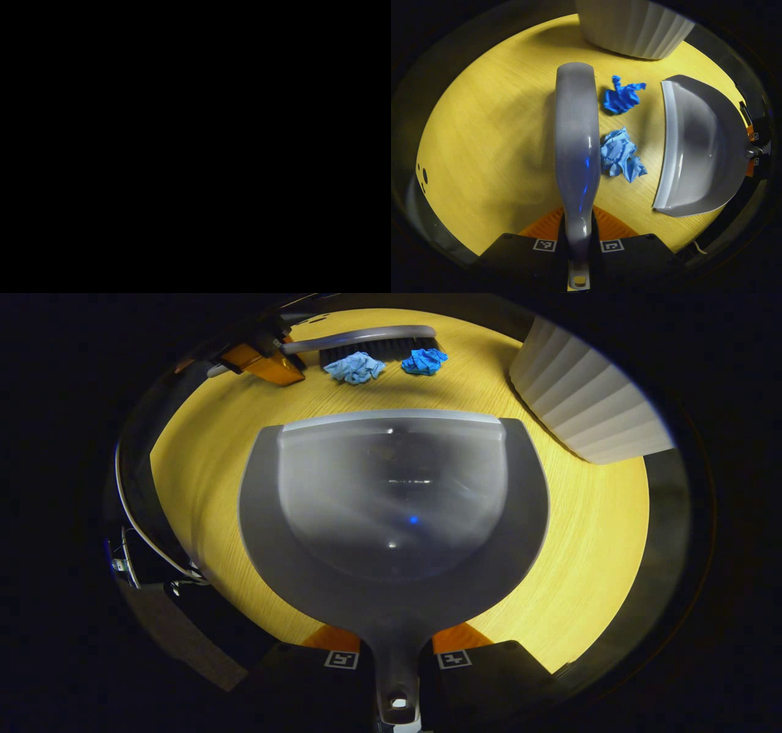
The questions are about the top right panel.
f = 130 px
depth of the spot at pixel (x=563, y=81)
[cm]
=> 8.7 cm.
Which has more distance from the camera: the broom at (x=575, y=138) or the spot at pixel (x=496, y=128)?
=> The spot at pixel (x=496, y=128).
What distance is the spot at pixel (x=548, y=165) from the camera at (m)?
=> 0.137 m.
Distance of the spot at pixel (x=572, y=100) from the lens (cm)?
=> 8.4 cm.
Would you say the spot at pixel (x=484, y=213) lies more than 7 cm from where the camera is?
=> Yes.
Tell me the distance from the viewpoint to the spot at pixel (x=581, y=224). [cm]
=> 7.8 cm.
